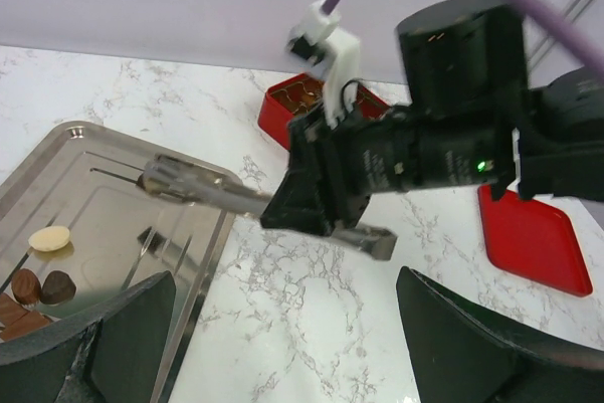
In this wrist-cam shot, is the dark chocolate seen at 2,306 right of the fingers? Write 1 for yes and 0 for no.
0
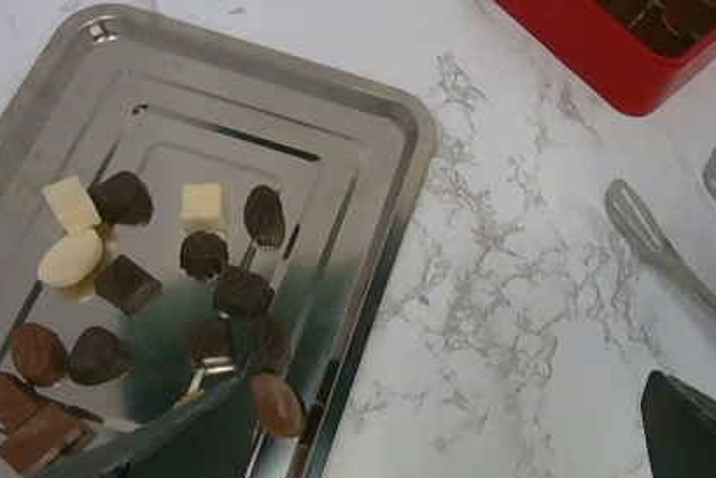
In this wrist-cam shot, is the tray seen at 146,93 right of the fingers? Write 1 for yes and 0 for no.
0
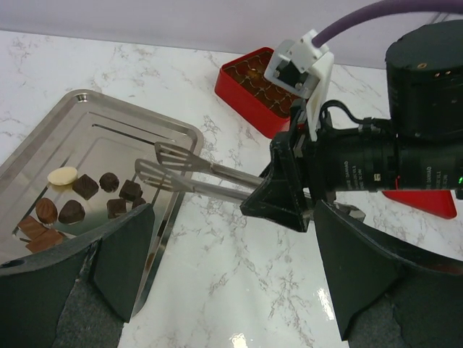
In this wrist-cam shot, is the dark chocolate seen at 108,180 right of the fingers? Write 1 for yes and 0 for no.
0
